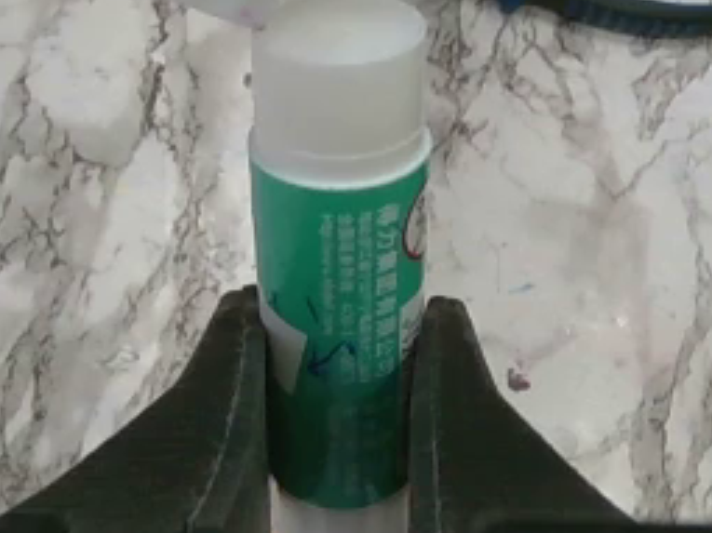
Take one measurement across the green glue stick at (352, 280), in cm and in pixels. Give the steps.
Physical size ≈ 1.8 cm
Edge pixels: (261, 280), (423, 280)
Size in pixels = 423 − 261 = 162 px
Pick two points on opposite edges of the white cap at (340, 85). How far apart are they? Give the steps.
Physical size ≈ 1.7 cm
Edge pixels: (252, 85), (423, 85)
Size in pixels = 423 − 252 = 171 px
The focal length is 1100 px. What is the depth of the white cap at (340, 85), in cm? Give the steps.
Distance from the camera = focal length × physical size ÷ size in pixels = 1100 × 1.7 ÷ 171 = 10.9 cm
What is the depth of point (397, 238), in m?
0.115
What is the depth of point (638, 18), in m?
0.468
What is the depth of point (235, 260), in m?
0.404
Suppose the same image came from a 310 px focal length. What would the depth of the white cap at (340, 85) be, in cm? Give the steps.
Distance from the camera = focal length × physical size ÷ size in pixels = 310 × 1.7 ÷ 171 = 3.1 cm
